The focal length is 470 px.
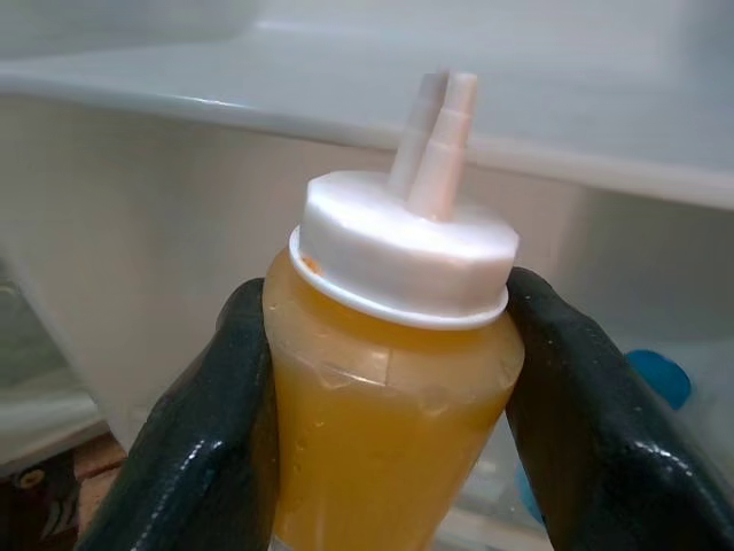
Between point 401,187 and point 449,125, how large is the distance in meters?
0.011

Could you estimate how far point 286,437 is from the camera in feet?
0.221

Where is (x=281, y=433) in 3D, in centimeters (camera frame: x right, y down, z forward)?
(-1.2, 2.4, 6.7)

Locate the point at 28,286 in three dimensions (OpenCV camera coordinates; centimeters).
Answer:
(-15.3, 0.7, 20.9)

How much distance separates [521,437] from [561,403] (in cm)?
1.7

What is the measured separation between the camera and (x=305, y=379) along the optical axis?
2.43 inches

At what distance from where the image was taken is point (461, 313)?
0.063 metres

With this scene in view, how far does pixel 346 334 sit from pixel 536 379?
0.102 feet

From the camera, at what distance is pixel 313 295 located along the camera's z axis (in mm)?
65

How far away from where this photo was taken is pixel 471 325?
0.211 ft

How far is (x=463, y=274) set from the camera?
61mm

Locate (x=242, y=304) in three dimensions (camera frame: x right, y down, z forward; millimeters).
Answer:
(-20, 5, 74)

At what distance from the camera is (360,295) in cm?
6.1

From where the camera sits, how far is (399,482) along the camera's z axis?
0.234ft

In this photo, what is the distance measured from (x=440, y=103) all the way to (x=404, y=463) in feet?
0.167

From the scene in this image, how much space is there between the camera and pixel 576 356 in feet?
0.212

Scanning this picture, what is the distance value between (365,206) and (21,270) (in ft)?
0.680

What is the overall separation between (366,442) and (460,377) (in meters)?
0.016
